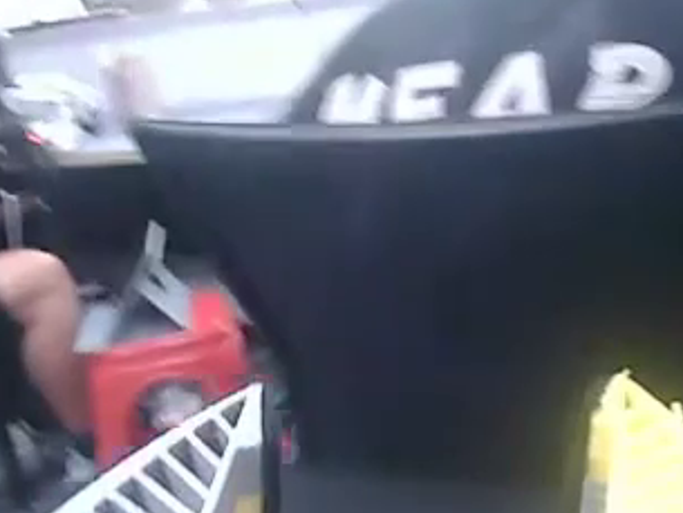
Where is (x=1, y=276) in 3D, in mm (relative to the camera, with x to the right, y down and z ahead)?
(-560, 33, 1705)

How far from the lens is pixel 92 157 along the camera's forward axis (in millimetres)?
2201

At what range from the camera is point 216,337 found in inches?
69.45

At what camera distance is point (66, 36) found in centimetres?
265.4

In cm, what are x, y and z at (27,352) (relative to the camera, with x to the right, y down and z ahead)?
(-52.7, 16.2, 174.5)

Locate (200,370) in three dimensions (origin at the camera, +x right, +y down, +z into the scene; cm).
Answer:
(-24.3, 19.7, 176.5)

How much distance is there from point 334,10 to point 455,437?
1.757m

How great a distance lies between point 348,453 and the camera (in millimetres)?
674

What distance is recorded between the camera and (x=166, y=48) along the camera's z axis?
2507 millimetres

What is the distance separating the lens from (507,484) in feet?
2.008

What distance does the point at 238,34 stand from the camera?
7.843 feet

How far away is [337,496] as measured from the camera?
0.631m

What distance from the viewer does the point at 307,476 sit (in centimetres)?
66.0
